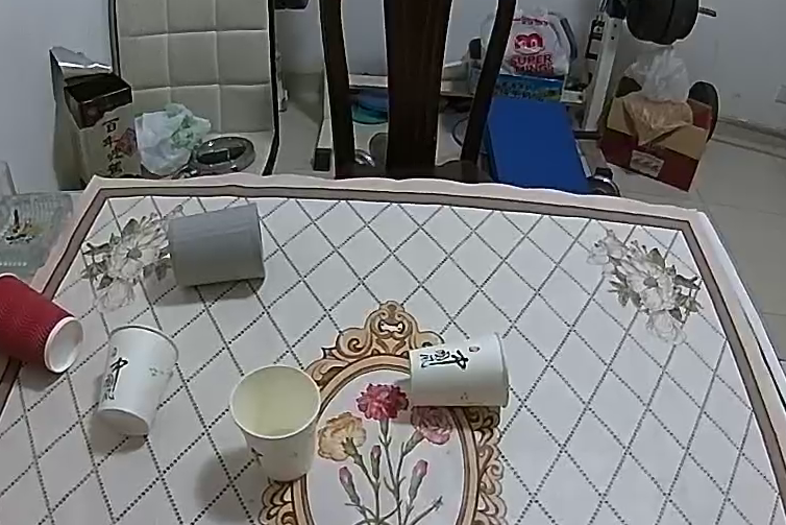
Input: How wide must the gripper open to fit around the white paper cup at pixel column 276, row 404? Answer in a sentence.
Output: Measured across, the white paper cup at pixel column 276, row 404 comes to 6.6 cm.
